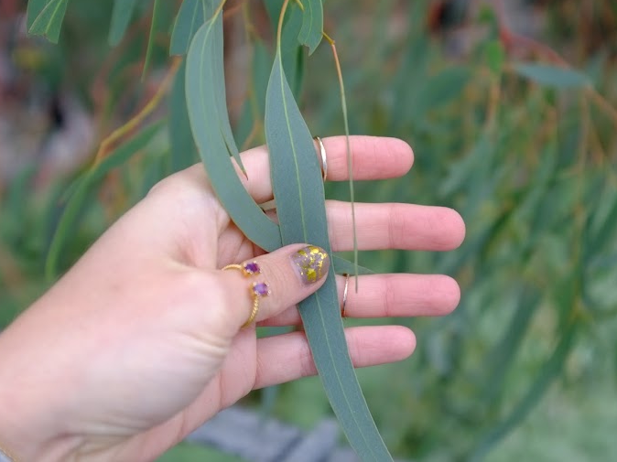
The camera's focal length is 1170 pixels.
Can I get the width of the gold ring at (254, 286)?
0.020 m
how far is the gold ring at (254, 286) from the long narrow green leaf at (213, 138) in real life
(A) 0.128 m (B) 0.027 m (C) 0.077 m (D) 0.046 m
(C) 0.077 m
